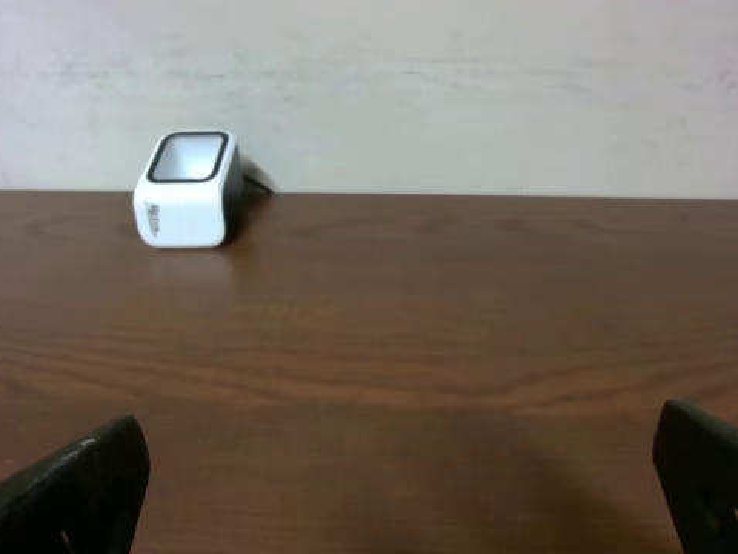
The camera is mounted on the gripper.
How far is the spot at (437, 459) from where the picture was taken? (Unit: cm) 28.3 cm.
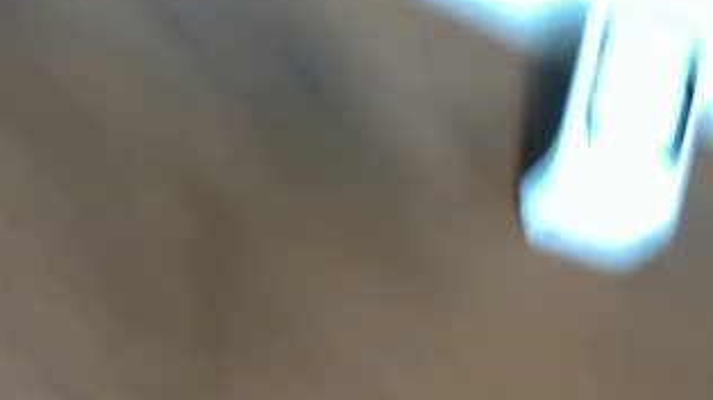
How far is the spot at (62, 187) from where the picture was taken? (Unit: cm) 37.5 cm.
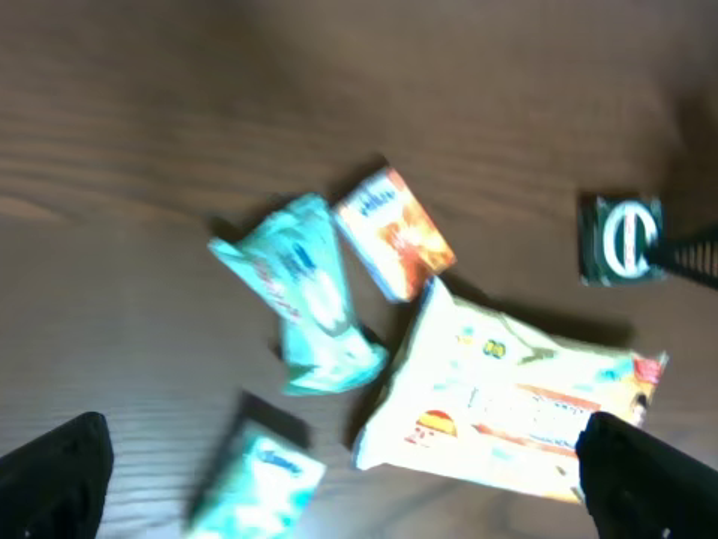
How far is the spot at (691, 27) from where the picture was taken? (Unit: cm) 44.4 cm.
